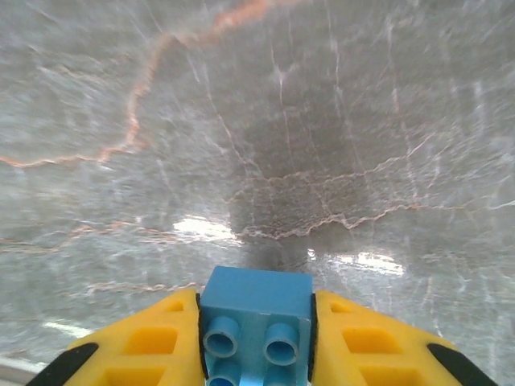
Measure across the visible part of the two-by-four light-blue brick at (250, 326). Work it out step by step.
Physical size ≈ 2.6 cm
Edge pixels: (200, 326), (311, 326)
Size in pixels = 311 - 200 = 111 px
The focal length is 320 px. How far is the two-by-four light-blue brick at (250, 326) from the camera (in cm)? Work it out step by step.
Distance = focal length * physical size / size in pixels = 320 * 2.6 / 111 = 7.5 cm
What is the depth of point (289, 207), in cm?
12.6
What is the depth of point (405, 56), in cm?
10.7
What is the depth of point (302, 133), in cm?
11.8
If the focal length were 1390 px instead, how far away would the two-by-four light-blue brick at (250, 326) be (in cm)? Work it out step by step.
Distance = focal length * physical size / size in pixels = 1390 * 2.6 / 111 = 32.6 cm
